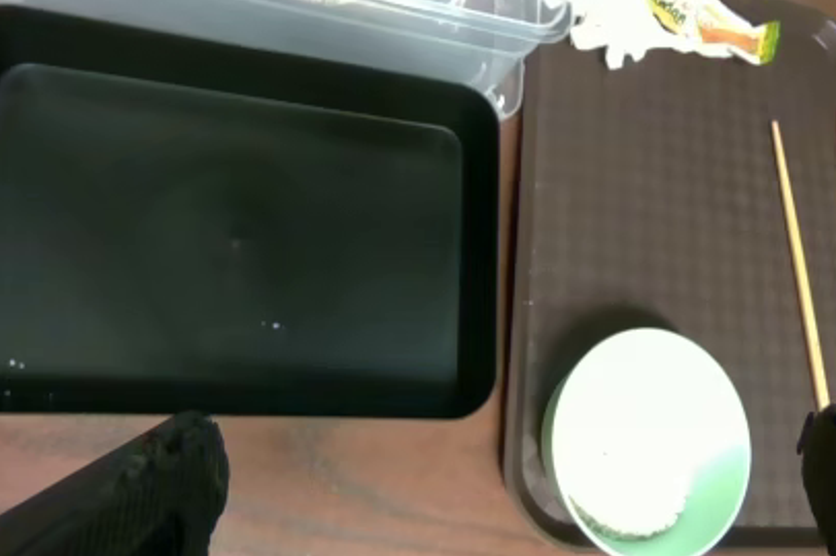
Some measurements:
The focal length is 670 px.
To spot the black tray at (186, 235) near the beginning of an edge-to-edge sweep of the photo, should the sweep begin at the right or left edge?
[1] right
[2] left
[2] left
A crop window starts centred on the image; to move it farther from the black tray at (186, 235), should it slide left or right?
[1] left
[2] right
[2] right
